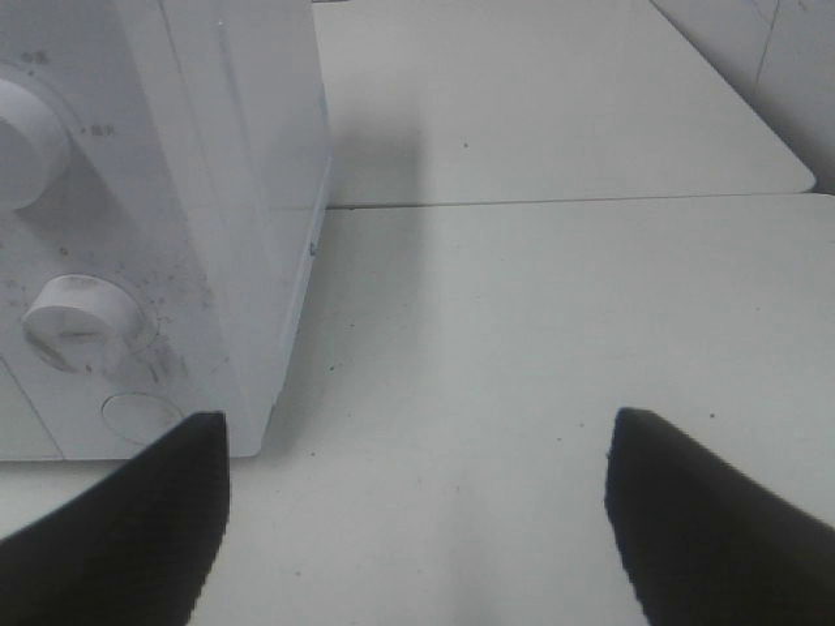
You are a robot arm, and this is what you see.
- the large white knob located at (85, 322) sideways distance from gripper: 12 cm to the left
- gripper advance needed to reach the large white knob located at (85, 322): 11 cm
